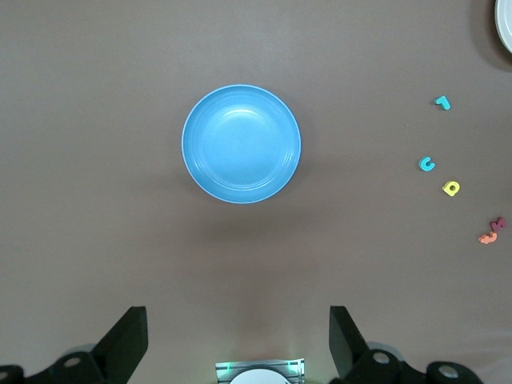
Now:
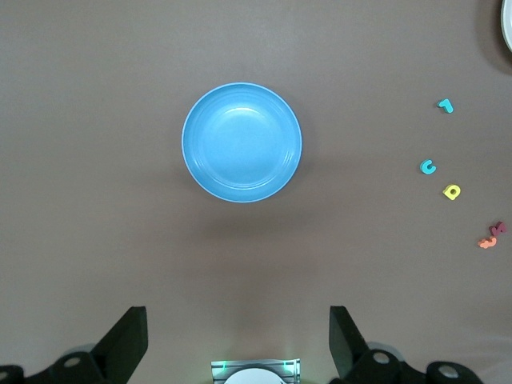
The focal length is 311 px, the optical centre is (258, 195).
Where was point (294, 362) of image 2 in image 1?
[298, 362]
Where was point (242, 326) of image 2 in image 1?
[245, 327]
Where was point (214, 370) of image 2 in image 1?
[218, 372]
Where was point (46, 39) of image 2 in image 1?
[46, 46]
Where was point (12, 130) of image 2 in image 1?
[13, 137]
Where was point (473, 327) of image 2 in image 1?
[476, 323]
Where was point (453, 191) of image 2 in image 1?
[452, 187]
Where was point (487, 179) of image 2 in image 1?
[486, 175]
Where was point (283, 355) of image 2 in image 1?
[287, 355]
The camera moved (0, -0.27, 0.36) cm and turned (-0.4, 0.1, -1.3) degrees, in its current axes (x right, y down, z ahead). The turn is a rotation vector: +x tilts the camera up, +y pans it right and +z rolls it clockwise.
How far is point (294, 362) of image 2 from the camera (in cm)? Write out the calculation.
Same point in image 1: (298, 362)
Lens distortion: small
With the camera's turn undone = (298, 362) rotated by (0.4, -0.1, 1.3) degrees = (294, 360)
Parallax in y = 360 - 362 = -2 px, too small to triangulate
Estimated depth ~ 68.0 cm
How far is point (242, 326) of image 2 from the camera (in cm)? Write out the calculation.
Same point in image 1: (245, 327)
Lens distortion: small
With the camera's turn undone = (245, 327) rotated by (0.4, -0.1, 1.3) degrees = (242, 324)
Parallax in y = 324 - 326 = -2 px, too small to triangulate
Estimated depth ~ 64.8 cm
